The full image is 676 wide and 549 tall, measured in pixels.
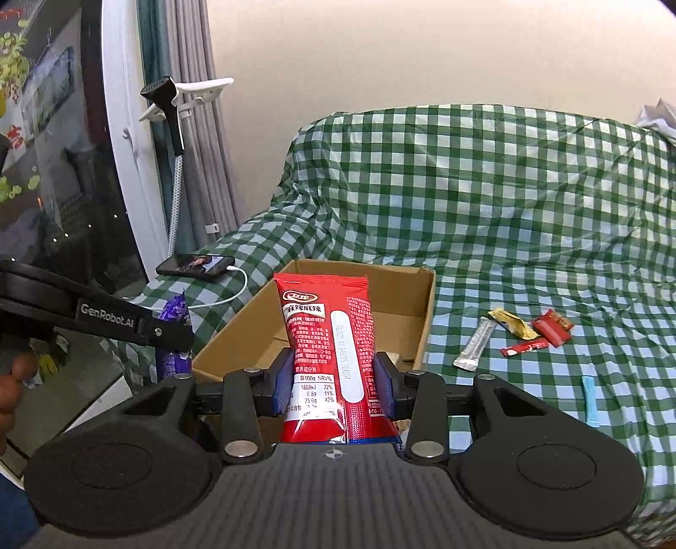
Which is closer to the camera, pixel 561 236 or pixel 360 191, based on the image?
pixel 561 236

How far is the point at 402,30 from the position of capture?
0.70 metres

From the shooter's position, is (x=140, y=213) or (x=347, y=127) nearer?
(x=347, y=127)

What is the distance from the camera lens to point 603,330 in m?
0.46

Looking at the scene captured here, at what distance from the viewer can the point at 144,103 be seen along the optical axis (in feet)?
2.89

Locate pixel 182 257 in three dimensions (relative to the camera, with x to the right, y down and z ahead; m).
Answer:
(-0.303, -0.049, 0.578)

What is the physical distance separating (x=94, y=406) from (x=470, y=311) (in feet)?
4.11

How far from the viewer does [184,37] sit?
77.4 centimetres

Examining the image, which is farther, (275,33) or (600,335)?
(275,33)

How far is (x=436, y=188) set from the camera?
2.441 feet

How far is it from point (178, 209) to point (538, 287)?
100.0cm

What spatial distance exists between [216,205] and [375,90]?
68.6cm

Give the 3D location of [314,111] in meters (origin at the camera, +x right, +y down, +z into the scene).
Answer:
(-0.067, -0.564, 0.934)

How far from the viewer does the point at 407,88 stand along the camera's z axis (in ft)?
2.60

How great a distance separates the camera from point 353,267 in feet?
1.91

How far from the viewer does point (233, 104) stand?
102.1 centimetres

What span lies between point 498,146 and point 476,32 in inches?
15.20

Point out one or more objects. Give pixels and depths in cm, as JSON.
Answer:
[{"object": "yellow wrapper", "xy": [513, 324], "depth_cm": 52.7}, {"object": "blue stick", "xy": [589, 399], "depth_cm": 33.9}, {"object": "red snack packet", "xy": [329, 338], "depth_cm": 14.7}, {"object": "silver stick", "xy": [475, 344], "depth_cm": 51.2}, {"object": "garment steamer", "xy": [169, 97], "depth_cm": 68.3}]
